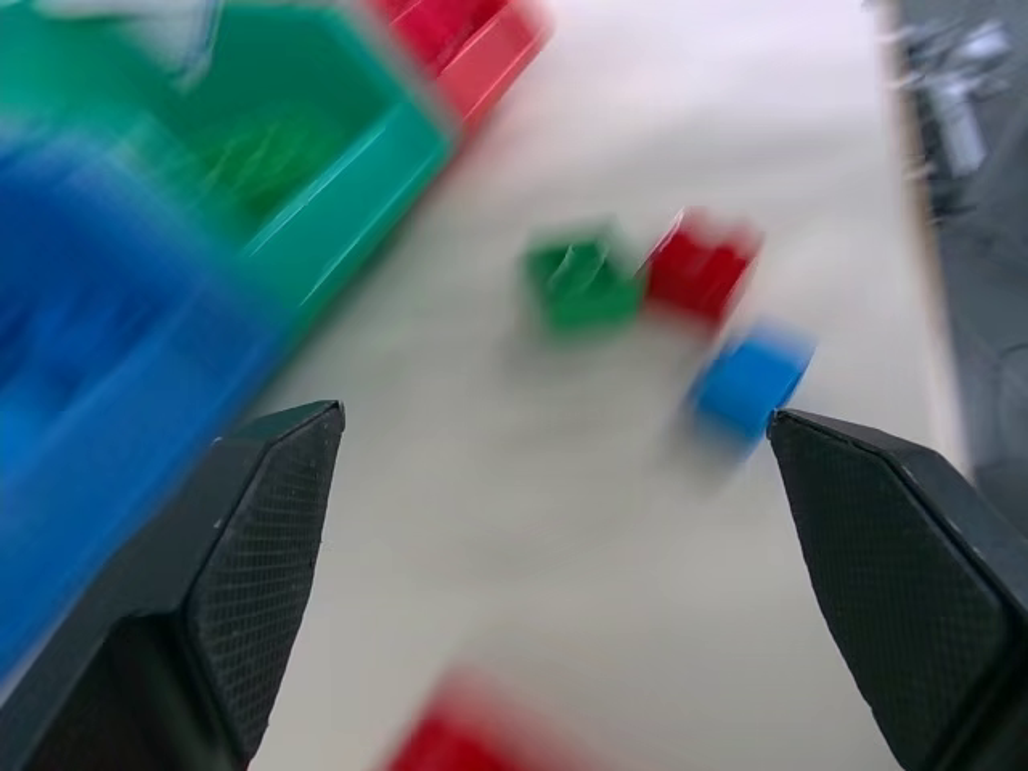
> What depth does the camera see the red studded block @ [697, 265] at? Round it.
0.21m
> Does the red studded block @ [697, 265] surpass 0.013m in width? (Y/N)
Y
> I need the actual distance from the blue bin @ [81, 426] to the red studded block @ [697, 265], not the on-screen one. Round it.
0.18m
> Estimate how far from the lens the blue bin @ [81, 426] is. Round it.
0.15m
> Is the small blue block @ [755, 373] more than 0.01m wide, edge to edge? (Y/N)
Y
